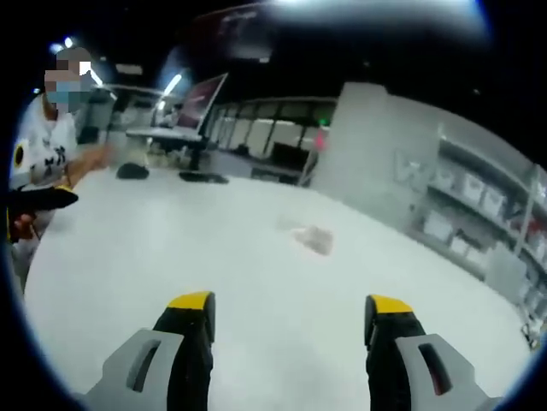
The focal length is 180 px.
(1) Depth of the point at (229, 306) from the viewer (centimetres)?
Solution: 15.0 cm
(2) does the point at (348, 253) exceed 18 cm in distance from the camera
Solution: Yes
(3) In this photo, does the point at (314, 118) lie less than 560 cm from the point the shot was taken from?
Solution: Yes
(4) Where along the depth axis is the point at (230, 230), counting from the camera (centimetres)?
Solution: 29.7 cm
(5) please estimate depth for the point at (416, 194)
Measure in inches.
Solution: 90.4 in
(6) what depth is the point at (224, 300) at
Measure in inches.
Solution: 6.1 in
